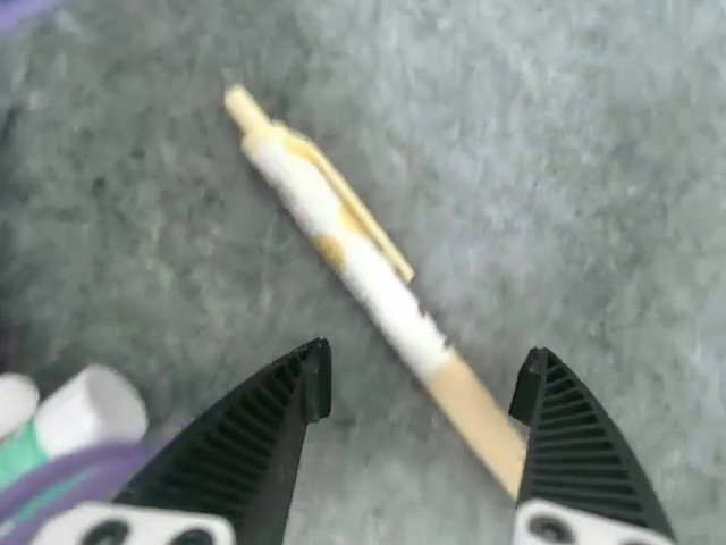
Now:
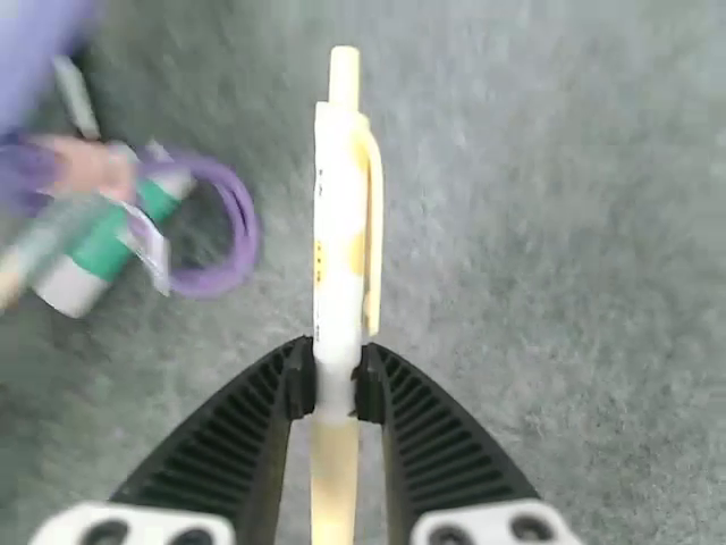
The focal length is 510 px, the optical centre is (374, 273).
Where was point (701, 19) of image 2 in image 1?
out of view
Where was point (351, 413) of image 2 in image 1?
moved
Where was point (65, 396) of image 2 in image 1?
out of view
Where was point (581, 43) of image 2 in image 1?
out of view
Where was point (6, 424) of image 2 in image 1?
out of view
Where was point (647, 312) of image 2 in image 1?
out of view
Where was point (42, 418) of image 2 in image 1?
out of view
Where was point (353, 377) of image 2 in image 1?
moved
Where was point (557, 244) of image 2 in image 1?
out of view
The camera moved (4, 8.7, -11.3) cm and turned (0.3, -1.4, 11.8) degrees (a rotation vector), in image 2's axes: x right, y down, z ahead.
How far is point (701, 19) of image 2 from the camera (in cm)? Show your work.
Match in image 1: out of view, so can't triangulate
Depth: about 24.8 cm
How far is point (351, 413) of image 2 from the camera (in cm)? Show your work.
Match in image 1: it moved, so can't triangulate
Depth: about 13.0 cm
